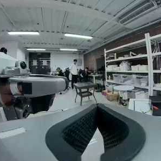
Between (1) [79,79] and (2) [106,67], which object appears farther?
(1) [79,79]

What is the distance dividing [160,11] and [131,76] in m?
2.064

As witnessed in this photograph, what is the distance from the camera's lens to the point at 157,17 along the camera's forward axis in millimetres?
1219

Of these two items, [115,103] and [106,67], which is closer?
[115,103]

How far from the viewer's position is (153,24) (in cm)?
153.8

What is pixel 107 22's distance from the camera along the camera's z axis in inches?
88.94

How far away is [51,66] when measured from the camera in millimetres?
5610

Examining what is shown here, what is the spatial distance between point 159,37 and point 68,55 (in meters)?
5.271

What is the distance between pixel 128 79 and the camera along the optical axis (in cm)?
231.6

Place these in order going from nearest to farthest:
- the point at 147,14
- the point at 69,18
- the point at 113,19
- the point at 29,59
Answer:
the point at 147,14, the point at 113,19, the point at 69,18, the point at 29,59

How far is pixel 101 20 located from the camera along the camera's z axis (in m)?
2.464

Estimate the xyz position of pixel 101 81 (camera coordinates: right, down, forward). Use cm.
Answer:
(123.5, 5.5, 476.5)

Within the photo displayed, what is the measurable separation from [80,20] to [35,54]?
461.1 cm

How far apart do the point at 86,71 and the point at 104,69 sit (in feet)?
3.478

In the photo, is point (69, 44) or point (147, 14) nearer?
point (147, 14)

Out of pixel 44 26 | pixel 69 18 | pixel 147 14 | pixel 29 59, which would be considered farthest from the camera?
pixel 29 59

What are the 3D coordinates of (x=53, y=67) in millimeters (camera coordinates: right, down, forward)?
(-1837, -847, 5612)

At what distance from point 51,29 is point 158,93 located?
4.753 meters

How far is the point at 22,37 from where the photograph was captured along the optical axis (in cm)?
376.9

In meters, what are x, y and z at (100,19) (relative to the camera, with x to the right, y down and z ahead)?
(0.633, -2.189, 2.359)

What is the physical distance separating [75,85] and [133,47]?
2.484m

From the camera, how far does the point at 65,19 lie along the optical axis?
243.8 cm

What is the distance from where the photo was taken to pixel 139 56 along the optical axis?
1.813m
